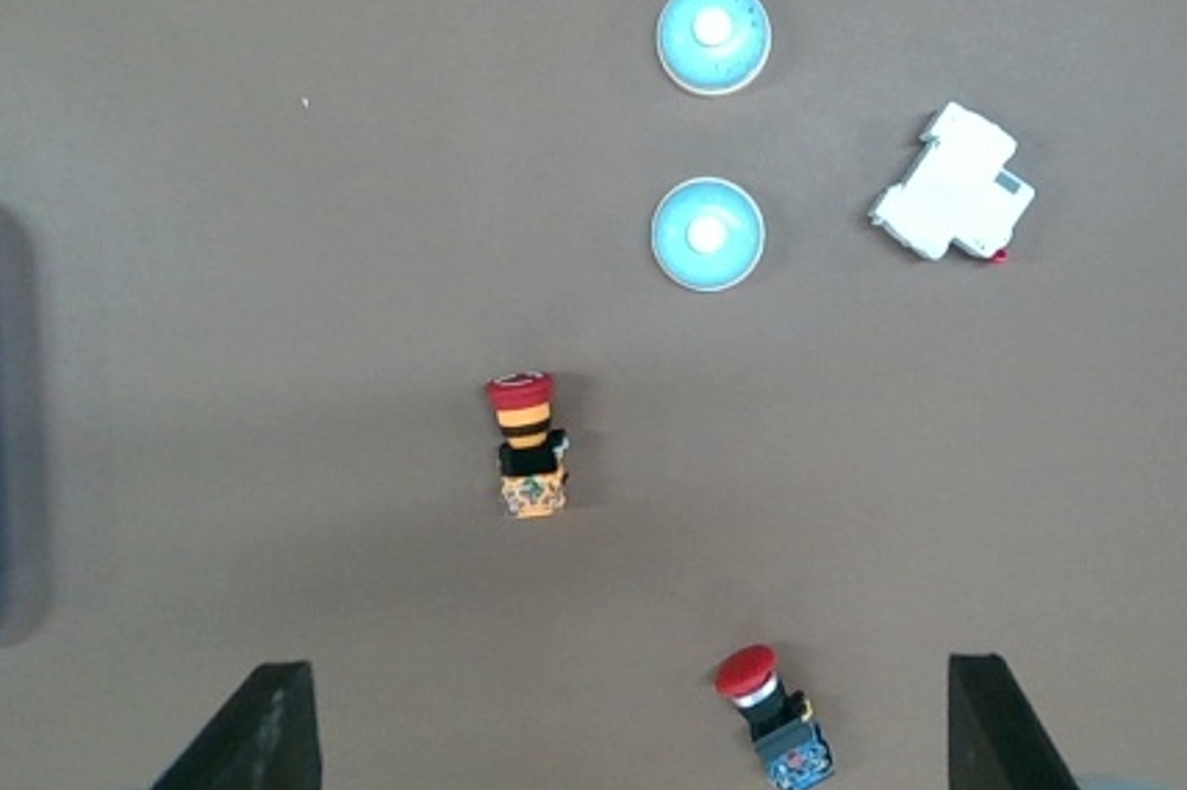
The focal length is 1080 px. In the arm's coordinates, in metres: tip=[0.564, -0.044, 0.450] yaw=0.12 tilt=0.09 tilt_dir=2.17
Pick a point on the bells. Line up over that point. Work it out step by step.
Bells: at (711, 231)
Going straight down, the gripper lands at: (711, 364)
Error right in the image ≈ 0.002 m
Error up in the image ≈ 0.076 m
Image right, in the arm's axes = (cos(yaw), sin(yaw)) = (cos(0.12), sin(0.12)) = (0.993, 0.120)
Image up, in the arm's axes = (-sin(yaw), cos(yaw)) = (-0.120, 0.993)
Move = error right × image right + error up × image up = 0.002 × (0.993, 0.120) + 0.076 × (-0.120, 0.993) = (-0.007, 0.076) m
New position = tip + move = (0.564, -0.044) + (-0.007, 0.076) = (0.557, 0.032) m
Length of the move = √((-0.007)² + 0.076²) = 0.076 m
Lined up to begin with (within 0.02 m)? 0.076 ≥ 0.02, so no
